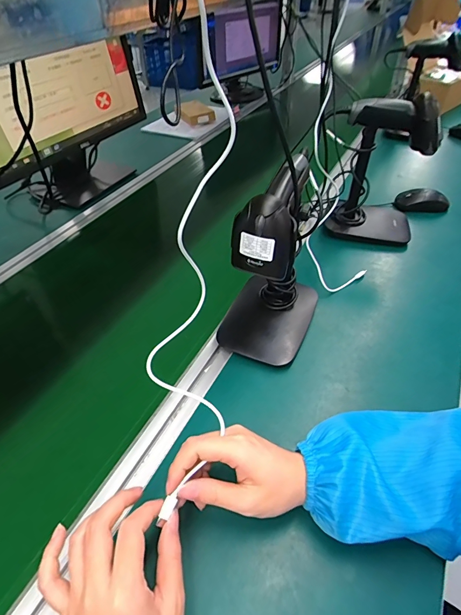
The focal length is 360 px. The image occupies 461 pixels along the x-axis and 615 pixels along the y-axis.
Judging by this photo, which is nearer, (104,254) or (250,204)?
(250,204)

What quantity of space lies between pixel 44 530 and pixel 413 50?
138.9 cm

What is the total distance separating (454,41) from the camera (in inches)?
38.60

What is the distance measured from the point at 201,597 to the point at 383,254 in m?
0.617

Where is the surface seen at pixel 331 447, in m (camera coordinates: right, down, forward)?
(0.100, 0.138, 0.356)

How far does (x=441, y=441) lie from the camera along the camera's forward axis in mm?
369

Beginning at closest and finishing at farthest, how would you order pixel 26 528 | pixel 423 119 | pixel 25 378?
pixel 26 528 → pixel 423 119 → pixel 25 378

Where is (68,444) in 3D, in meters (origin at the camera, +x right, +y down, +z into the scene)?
(-0.214, 0.180, 0.476)

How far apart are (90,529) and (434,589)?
31.2 centimetres

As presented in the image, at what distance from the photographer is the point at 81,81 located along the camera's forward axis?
0.832 m

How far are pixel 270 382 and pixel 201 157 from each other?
1316mm

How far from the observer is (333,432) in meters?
0.369

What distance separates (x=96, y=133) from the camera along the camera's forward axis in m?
0.904

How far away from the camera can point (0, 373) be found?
32.05 inches

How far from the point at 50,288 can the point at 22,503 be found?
0.568m

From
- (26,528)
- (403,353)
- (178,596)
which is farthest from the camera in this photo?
(403,353)

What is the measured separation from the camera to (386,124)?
0.625m

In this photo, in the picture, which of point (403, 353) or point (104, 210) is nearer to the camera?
point (403, 353)

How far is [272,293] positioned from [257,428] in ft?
0.703

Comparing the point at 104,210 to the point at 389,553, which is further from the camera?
the point at 104,210

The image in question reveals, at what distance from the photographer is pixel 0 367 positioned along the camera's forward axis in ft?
2.660

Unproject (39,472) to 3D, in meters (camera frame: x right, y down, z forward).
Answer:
(-0.241, 0.208, 0.456)

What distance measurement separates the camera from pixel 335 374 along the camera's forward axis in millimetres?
505
